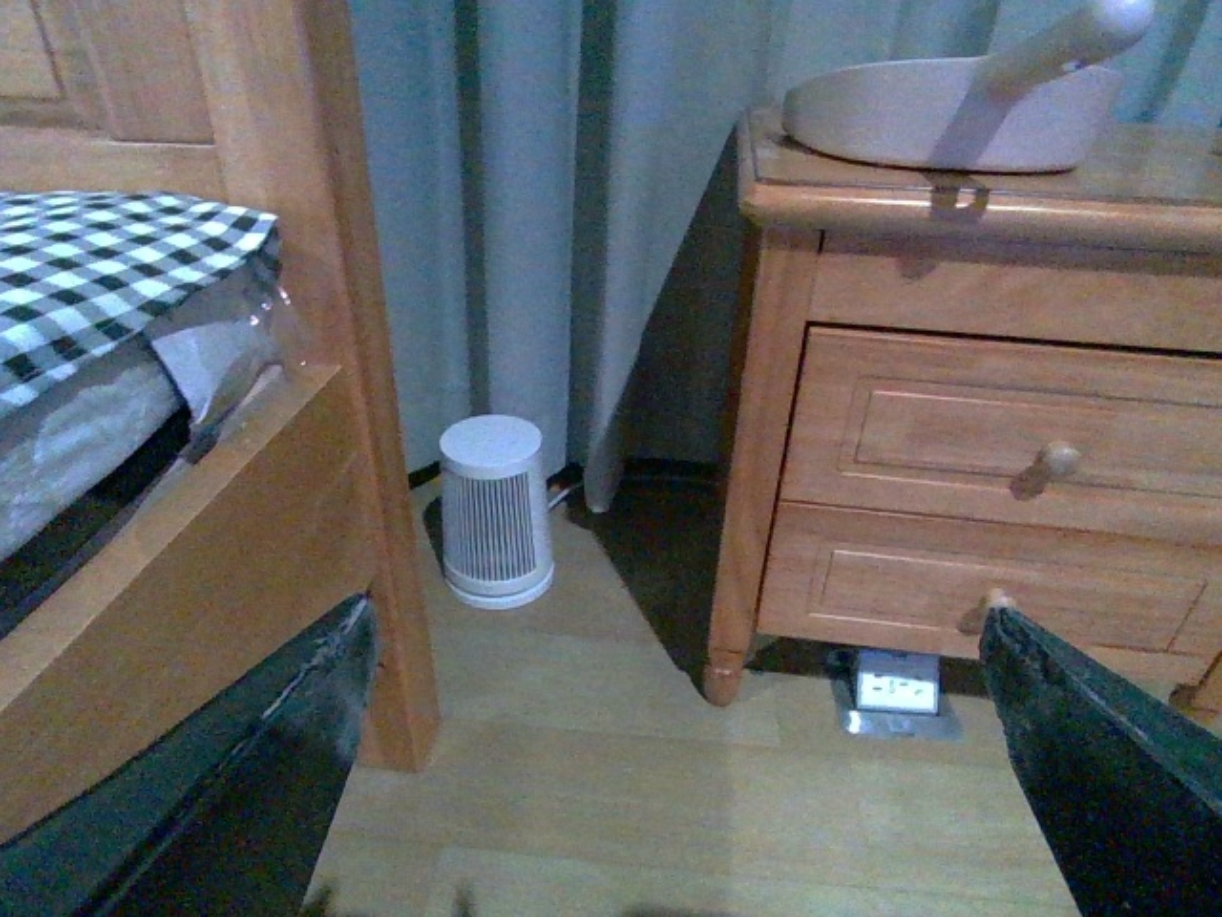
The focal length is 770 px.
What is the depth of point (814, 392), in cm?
55.5
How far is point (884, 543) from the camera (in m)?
0.62
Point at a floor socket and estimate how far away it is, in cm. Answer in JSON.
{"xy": [898, 684], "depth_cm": 73.5}
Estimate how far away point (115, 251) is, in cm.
33.7
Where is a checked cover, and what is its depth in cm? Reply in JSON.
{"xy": [105, 268], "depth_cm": 32.3}
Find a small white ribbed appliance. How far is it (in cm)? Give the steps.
Location: (497, 511)
Edge pixels: (492, 415), (499, 607)
Span in the image = √((499 − 492)² + (607 − 415)²) = 192 px
Real span ≈ 22.0 cm
Distance = focal length × real span ÷ span in the image = 770 × 22.0 ÷ 192 = 88.2 cm
